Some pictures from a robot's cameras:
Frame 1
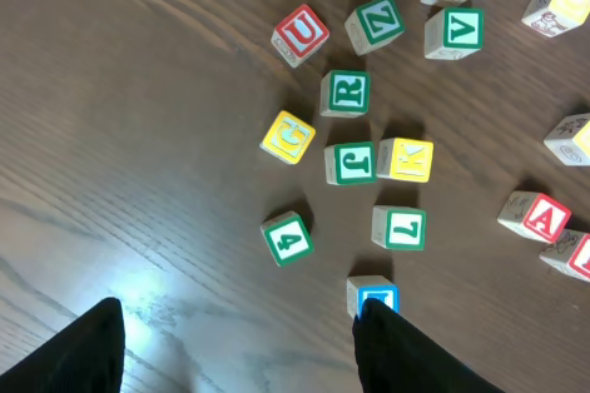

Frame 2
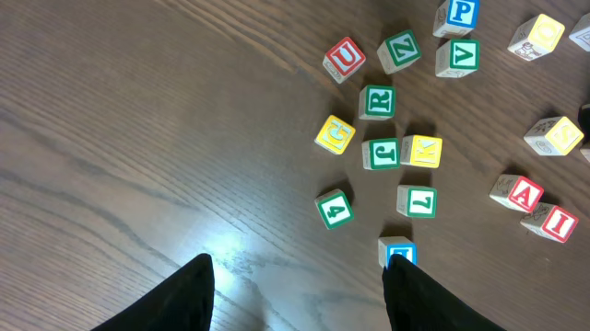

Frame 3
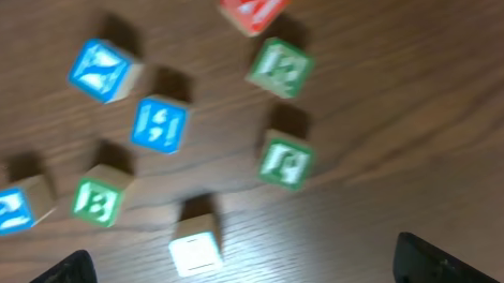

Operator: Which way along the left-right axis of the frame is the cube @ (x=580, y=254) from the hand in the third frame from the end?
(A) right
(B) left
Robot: A
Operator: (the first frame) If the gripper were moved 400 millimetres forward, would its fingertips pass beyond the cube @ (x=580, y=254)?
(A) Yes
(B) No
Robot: A
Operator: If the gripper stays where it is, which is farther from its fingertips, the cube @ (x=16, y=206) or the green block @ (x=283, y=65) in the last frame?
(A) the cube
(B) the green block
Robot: A
